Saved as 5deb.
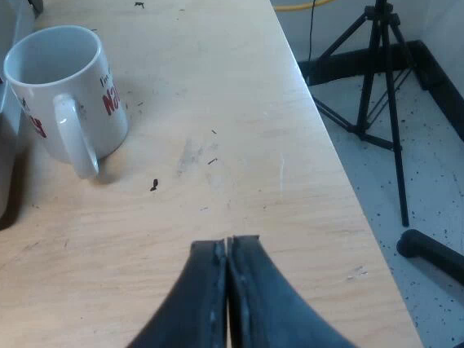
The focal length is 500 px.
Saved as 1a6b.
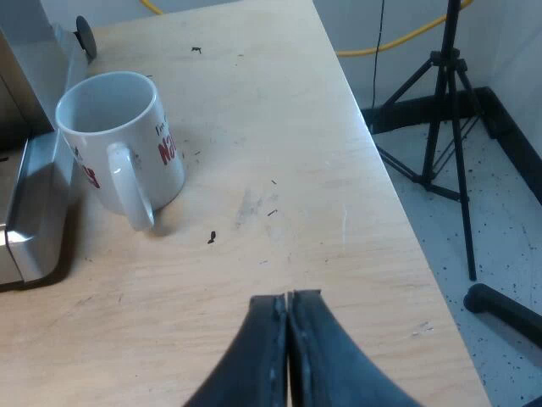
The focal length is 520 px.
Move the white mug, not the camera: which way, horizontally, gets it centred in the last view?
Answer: right
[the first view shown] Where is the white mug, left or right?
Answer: left
